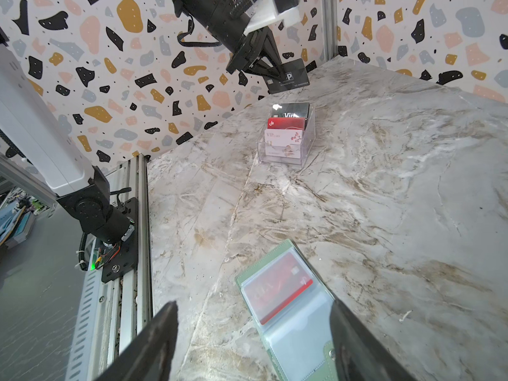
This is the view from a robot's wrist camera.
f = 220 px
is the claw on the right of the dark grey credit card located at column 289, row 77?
No
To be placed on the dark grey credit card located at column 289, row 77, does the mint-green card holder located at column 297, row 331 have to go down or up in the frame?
Up
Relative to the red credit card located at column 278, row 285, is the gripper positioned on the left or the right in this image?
Left
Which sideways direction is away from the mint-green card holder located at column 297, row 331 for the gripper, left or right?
Left
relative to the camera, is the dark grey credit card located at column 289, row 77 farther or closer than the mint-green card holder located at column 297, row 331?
Farther
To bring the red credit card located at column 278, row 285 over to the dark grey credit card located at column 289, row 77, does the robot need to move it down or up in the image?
Up
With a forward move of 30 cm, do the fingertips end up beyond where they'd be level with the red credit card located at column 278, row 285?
Yes
